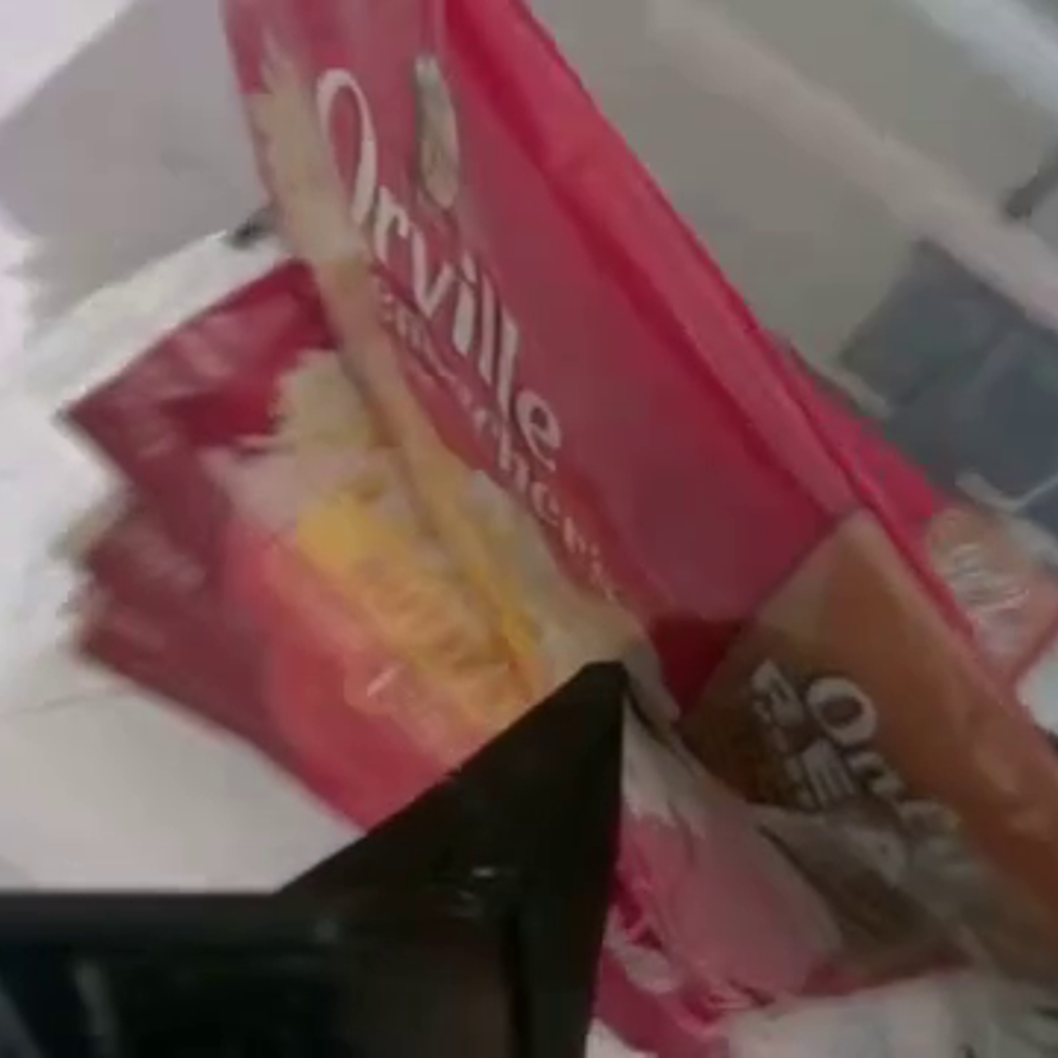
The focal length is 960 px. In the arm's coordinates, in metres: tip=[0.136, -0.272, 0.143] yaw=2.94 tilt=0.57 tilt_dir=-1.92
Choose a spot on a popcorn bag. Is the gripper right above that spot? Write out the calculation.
Popcorn bag: at (562, 504)
Going straight down, the gripper lands at: (744, 696)
Gap right in the image: about -0.021 m
Gap up in the image: about 0.018 m
Image right, in the arm's axes = (cos(yaw), sin(yaw)) = (cos(2.94), sin(2.94)) = (-0.980, 0.200)
Image up, in the arm's axes = (-sin(yaw), cos(yaw)) = (-0.200, -0.980)
Move = gap right * image right + gap up * image up = -0.021 * (-0.980, 0.200) + 0.018 * (-0.200, -0.980) = (0.017, -0.022) m
New position = tip + move = (0.136, -0.272) + (0.017, -0.022) = (0.153, -0.294) m
Length of the move = sqrt(0.017^2 + (-0.022)^2) = 0.028 m
Lined up (within 0.02 m)? 0.028 >= 0.02, so no
